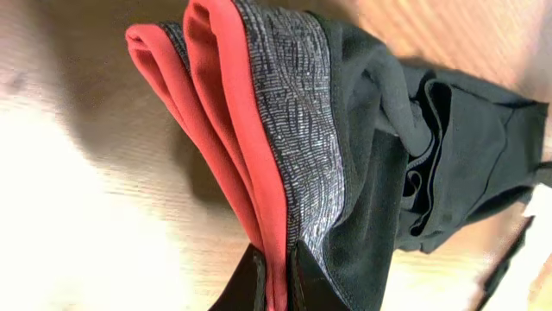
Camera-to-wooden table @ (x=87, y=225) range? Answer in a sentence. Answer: Its depth is about 5.4 inches.
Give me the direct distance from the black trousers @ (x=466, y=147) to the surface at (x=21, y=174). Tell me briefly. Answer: roughly 13.9 inches
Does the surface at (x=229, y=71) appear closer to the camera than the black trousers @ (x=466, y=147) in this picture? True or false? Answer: True.
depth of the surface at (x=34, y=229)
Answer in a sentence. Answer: It's 5.0 inches away.
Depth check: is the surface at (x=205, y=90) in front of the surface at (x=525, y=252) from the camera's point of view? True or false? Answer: True.
